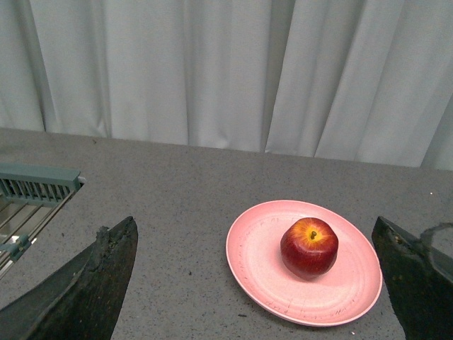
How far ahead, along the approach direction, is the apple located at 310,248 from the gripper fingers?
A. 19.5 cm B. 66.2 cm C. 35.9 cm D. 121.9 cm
A
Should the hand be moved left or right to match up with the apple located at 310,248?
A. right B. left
A
